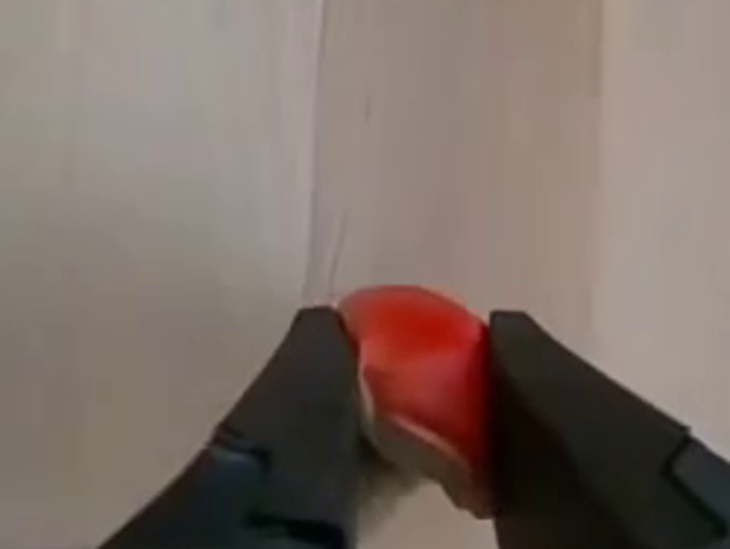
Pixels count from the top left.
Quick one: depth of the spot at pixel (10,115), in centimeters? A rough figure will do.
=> 14 centimeters
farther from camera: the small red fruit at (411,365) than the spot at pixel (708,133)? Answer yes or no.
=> no
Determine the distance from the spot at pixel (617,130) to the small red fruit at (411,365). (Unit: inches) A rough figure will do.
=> 3 inches
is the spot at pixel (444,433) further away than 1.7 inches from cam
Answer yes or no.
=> yes
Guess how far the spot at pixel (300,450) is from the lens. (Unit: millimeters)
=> 74 millimeters
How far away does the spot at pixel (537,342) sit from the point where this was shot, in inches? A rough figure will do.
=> 4 inches
